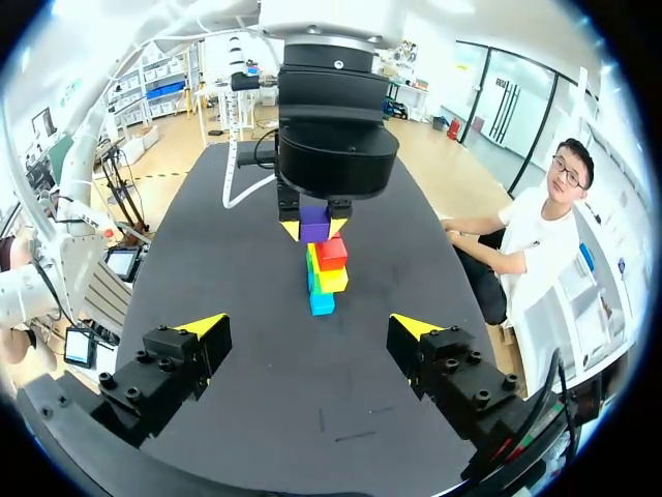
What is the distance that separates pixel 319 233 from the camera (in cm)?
24.5

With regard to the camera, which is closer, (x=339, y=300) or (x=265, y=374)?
(x=265, y=374)

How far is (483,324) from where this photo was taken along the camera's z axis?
31.4cm

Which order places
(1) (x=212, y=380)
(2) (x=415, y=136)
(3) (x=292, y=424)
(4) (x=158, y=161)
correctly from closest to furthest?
1. (3) (x=292, y=424)
2. (1) (x=212, y=380)
3. (4) (x=158, y=161)
4. (2) (x=415, y=136)

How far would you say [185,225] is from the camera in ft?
1.366

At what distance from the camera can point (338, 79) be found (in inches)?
4.01

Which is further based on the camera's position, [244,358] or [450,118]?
[450,118]

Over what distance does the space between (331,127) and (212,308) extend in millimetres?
315

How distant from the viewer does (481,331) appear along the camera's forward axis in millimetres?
304

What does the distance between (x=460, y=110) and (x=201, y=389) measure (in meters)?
5.366

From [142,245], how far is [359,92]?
1.101 meters

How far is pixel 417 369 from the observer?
0.070 metres

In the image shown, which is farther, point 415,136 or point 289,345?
point 415,136

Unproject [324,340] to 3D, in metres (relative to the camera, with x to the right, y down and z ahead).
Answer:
(0.010, 0.144, 0.297)

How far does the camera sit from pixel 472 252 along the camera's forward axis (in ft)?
2.186

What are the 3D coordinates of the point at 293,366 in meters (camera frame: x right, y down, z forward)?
(-0.033, 0.174, 0.268)

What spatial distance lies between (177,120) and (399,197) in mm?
4027

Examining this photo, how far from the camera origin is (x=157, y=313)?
285 millimetres

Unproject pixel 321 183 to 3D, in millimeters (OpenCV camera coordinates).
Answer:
(2, -28, 105)

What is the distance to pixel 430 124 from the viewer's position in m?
3.636

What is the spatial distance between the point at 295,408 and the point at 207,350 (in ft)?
0.763

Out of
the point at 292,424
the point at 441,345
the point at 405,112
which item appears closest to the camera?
the point at 441,345

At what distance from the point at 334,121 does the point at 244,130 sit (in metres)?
2.867
